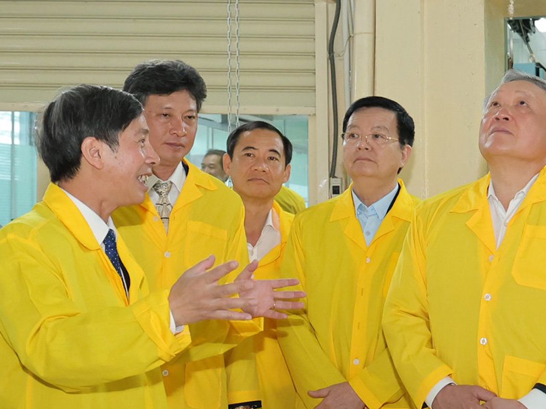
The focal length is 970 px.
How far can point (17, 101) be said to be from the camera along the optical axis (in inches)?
207

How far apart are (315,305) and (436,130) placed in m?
1.54

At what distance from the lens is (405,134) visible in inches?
133

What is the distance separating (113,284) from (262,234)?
1.54m

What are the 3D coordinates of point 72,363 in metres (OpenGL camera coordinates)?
(-0.38, -0.31, -1.95)

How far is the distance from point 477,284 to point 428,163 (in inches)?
76.6

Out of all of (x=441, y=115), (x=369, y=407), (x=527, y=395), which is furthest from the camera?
(x=441, y=115)

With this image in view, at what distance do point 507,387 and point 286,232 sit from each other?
1.36m

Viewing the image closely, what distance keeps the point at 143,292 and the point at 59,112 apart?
0.52 meters

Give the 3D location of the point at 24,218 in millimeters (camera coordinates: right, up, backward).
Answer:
(-531, -27, -2159)

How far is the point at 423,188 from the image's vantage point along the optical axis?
4559 mm

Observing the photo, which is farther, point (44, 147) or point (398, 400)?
point (398, 400)

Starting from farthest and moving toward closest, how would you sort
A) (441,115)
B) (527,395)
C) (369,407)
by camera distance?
(441,115), (369,407), (527,395)

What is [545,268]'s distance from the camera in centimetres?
260

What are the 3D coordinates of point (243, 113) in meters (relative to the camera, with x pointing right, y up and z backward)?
(-0.15, 0.48, -5.10)

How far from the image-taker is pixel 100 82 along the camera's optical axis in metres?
5.21

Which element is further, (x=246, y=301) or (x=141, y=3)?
(x=141, y=3)

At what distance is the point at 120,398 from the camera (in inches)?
85.9

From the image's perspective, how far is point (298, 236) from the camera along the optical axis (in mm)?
3452

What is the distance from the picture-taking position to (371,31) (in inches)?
180

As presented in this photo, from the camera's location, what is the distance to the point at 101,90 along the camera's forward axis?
2264mm

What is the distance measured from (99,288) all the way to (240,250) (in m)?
1.07
